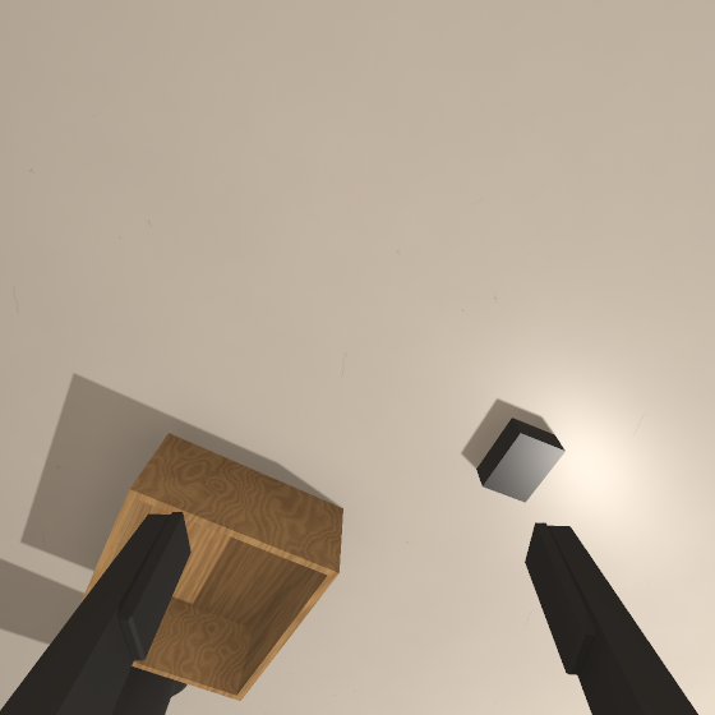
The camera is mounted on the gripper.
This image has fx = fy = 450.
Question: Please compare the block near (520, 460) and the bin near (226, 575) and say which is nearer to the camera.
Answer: The block.

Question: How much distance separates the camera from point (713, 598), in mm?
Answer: 331 mm.

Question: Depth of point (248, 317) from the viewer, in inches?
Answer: 9.6 in.

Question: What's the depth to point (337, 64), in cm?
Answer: 19.4 cm.

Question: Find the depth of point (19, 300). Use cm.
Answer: 24.2 cm.

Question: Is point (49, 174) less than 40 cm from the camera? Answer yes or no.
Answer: Yes.

